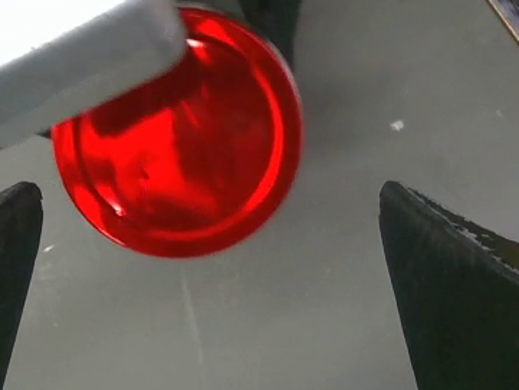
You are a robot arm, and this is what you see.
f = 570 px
Input: how far left or right do the fingers have to go to be in line with the red lid @ <177, 167>
Give it in m.
Output: left by 0.008 m
